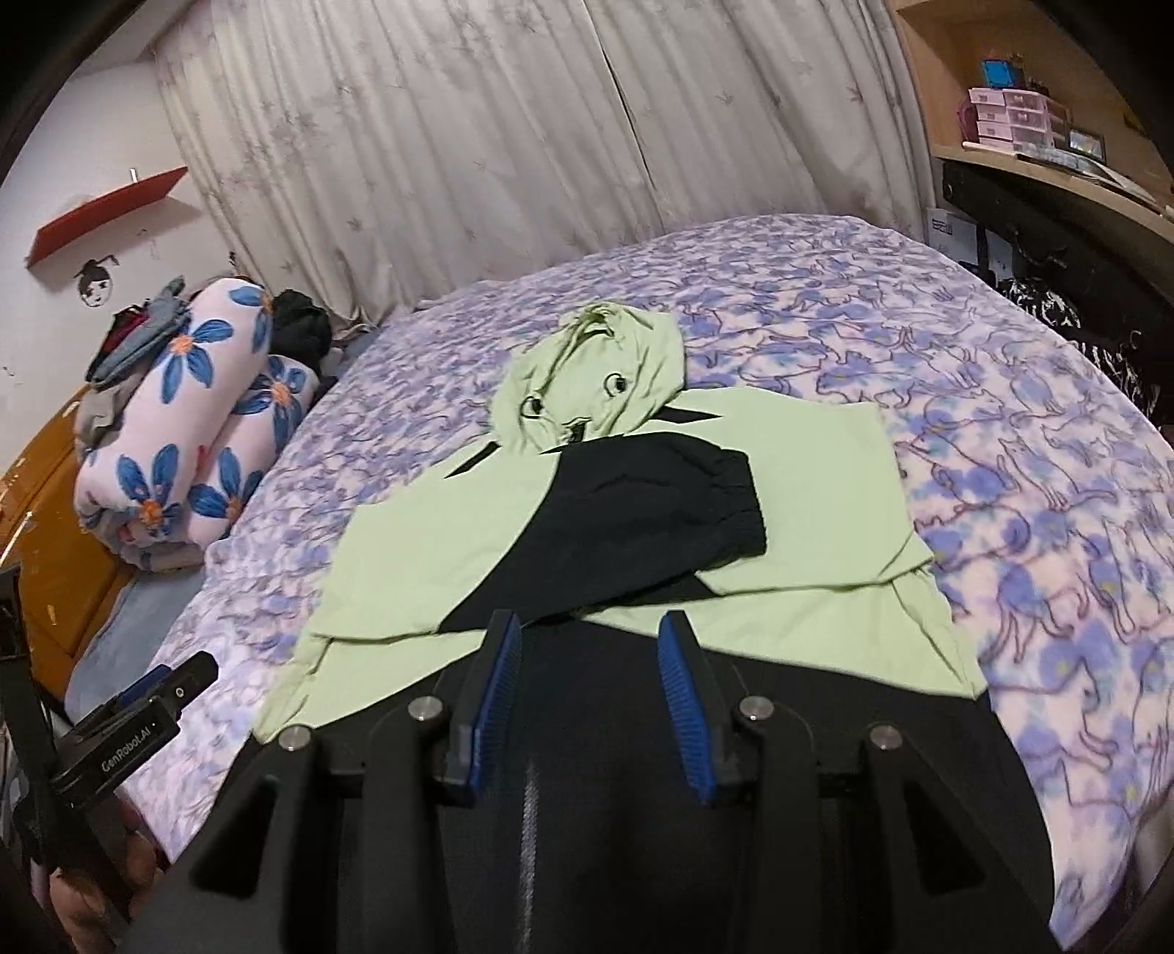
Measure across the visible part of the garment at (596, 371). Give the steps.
Real size: about 24.2 cm
Edge pixels: (497, 393), (683, 352)
Apparent size = sqrt((683 - 497)^2 + (393 - 352)^2) = 190 px
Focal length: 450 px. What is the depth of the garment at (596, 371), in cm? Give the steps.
Depth = focal length * real size / apparent size = 450 * 24.2 / 190 = 57.3 cm
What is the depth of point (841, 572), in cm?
26.3
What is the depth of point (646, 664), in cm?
26.7
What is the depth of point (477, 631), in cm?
32.7
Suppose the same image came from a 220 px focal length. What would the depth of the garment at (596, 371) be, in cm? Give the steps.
Depth = focal length * real size / apparent size = 220 * 24.2 / 190 = 28.0 cm
